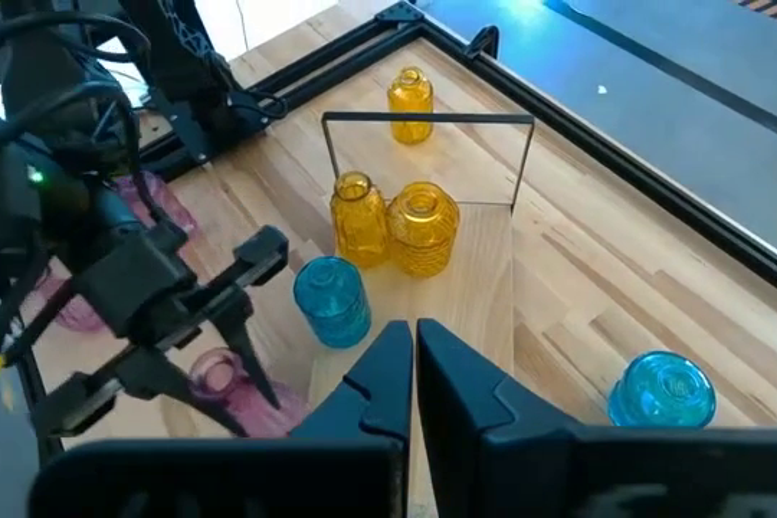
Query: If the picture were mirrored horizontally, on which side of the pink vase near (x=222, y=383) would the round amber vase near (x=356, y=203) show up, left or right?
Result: left
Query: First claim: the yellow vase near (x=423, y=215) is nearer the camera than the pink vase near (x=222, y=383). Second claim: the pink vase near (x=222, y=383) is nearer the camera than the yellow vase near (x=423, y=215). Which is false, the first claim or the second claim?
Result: the first claim
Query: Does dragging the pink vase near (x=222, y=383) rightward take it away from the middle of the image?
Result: no
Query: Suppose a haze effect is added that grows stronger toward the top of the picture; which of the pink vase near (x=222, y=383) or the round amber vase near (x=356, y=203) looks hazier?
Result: the round amber vase
